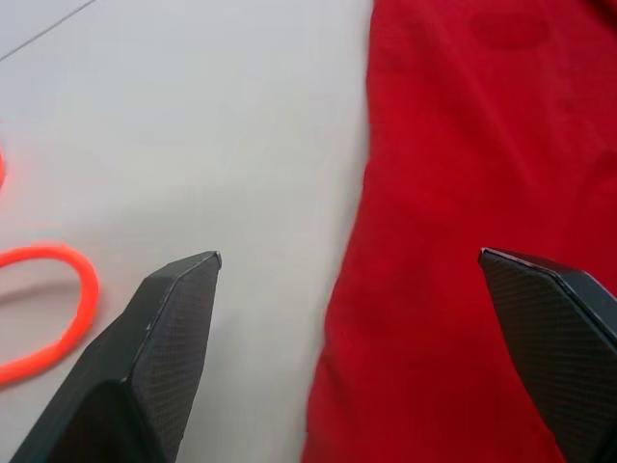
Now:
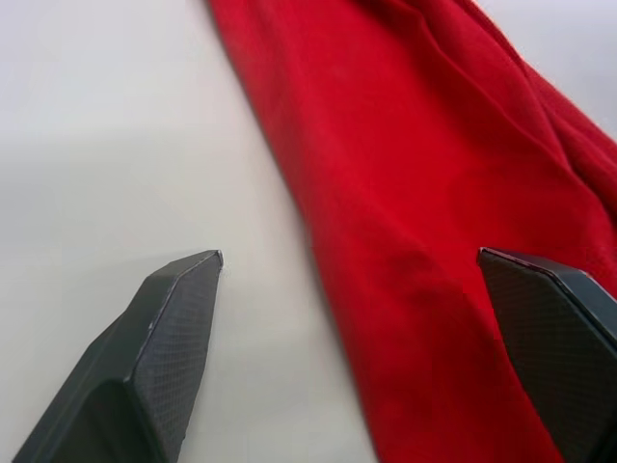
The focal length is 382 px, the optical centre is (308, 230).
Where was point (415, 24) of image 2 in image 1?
out of view
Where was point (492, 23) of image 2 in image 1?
out of view
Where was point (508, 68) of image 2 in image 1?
out of view
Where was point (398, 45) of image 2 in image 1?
out of view
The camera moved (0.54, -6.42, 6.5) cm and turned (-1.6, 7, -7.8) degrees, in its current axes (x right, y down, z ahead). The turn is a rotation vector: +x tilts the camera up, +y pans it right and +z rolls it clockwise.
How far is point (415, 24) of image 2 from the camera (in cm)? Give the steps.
Same point in image 1: out of view, so can't triangulate
Depth by eye: about 16.8 cm
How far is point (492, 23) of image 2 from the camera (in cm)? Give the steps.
Same point in image 1: out of view, so can't triangulate
Depth by eye: about 18.6 cm
